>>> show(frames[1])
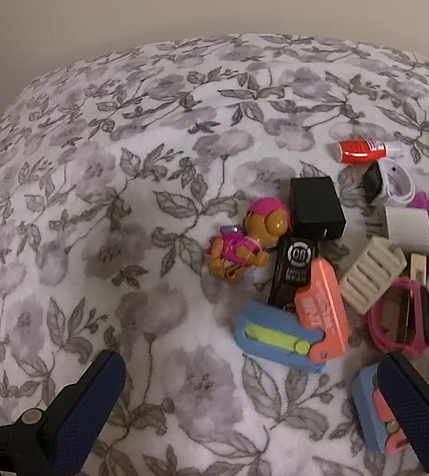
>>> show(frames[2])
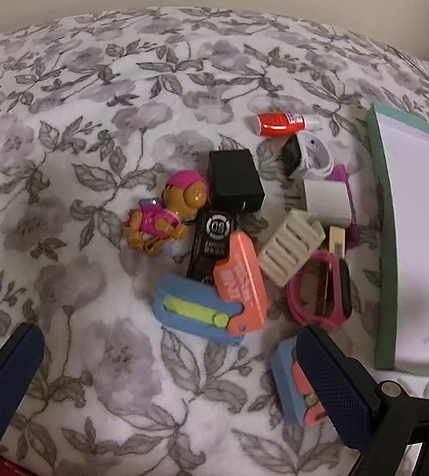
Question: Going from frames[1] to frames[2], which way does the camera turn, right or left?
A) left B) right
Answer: B)

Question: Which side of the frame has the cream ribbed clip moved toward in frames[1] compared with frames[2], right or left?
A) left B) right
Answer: B)

